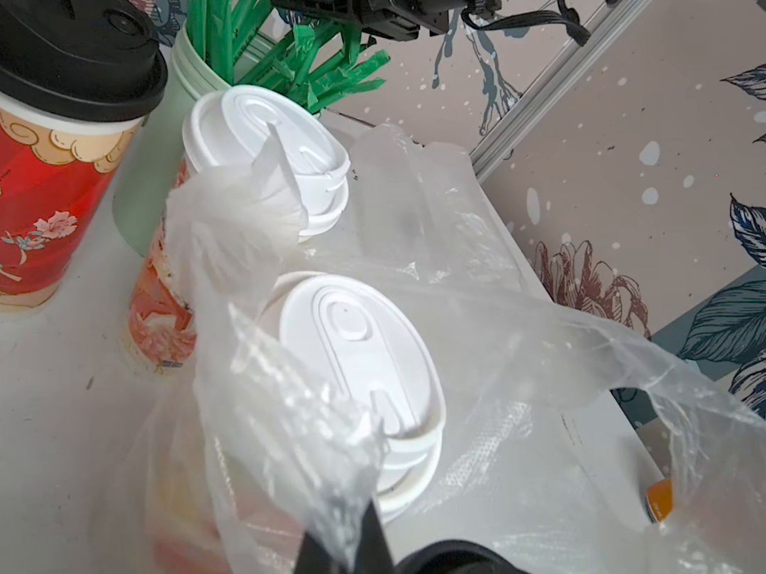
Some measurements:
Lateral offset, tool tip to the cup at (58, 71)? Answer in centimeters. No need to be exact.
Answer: Best guess: 11 cm to the left.
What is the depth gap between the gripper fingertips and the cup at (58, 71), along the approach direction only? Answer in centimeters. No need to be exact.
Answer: It's 13 cm.
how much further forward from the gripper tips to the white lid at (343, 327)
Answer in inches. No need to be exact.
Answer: That'd be 3 in.
